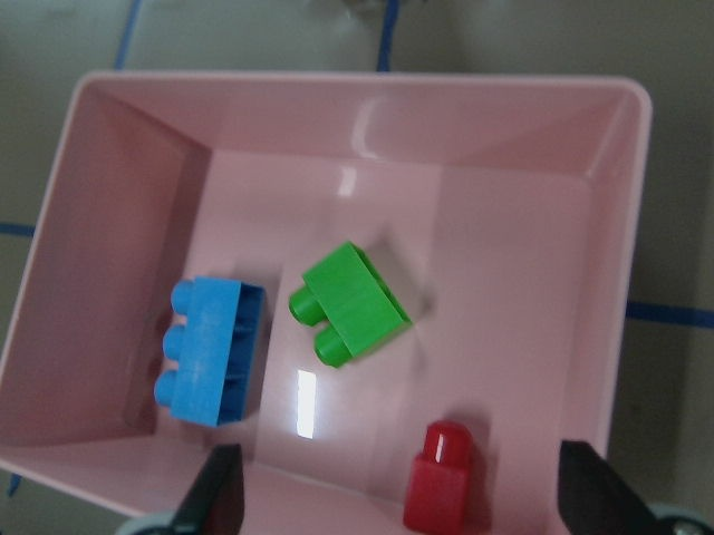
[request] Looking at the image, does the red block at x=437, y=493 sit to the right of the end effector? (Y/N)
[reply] Y
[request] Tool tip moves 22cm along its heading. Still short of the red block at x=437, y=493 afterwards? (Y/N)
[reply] N
